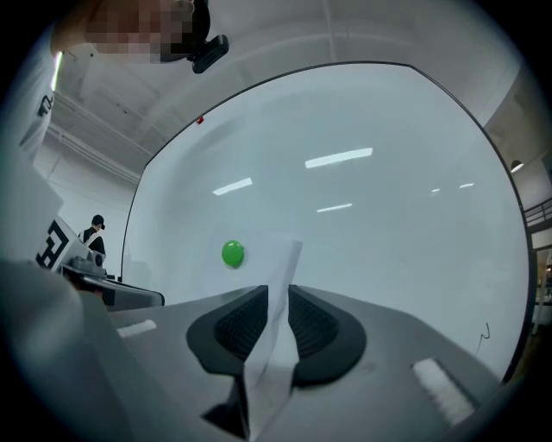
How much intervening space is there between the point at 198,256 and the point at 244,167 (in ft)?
0.496

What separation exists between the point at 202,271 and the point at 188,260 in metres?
0.039

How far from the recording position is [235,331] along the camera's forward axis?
0.197ft

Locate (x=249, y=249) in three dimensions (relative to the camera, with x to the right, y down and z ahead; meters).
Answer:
(-0.031, 0.034, 0.148)

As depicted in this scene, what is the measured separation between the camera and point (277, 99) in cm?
21.4

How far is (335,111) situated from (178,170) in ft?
1.166

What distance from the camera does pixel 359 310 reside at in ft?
0.342

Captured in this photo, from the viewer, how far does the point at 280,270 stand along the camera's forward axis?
0.130m

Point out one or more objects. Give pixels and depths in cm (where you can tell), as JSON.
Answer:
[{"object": "distant person", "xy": [96, 232]}, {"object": "magnet", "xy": [230, 254], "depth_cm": 14.3}]

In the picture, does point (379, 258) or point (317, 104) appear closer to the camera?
point (379, 258)

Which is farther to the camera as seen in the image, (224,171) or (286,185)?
(224,171)

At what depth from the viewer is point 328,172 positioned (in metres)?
0.138

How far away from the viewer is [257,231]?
0.492ft

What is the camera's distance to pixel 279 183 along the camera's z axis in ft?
0.513

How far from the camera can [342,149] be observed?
0.139 m

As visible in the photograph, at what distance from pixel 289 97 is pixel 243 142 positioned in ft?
0.448

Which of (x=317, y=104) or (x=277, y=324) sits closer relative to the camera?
(x=277, y=324)

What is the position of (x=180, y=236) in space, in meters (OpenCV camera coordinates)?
(-0.171, 0.029, 0.202)
